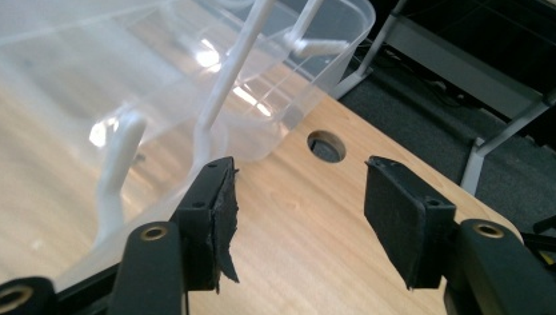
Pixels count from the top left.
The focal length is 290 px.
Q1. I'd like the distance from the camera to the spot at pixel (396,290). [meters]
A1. ~0.261 m

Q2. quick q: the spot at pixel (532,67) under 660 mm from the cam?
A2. no

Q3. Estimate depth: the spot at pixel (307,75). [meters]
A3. ~0.420 m

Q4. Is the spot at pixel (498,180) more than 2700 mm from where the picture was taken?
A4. no

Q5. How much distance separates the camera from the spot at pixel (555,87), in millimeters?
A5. ~1232 mm

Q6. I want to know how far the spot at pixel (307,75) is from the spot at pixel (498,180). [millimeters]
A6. ~1490 mm

